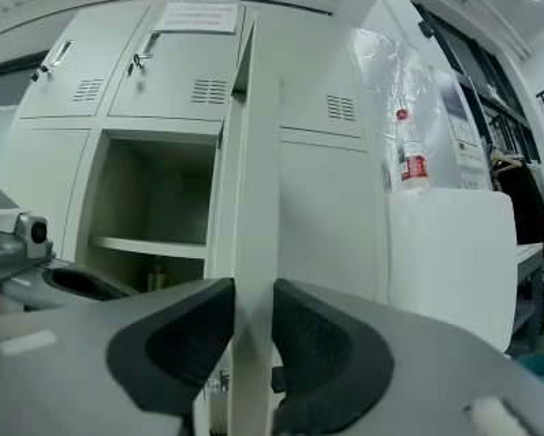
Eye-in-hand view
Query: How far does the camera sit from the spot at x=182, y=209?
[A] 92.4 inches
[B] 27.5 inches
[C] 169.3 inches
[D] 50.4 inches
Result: [B]
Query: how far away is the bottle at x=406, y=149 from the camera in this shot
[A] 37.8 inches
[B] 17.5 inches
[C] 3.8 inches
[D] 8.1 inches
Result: [B]
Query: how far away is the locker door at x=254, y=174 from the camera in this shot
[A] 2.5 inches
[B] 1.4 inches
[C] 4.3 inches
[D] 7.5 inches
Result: [C]
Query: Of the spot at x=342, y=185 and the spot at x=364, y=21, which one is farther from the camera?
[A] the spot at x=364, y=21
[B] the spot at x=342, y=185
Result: [A]
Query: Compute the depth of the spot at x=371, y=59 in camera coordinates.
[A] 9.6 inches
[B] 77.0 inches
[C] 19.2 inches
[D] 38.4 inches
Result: [C]
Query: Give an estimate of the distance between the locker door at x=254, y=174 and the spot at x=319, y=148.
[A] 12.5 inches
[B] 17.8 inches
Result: [A]
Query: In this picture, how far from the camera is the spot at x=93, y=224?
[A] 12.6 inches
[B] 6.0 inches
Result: [A]
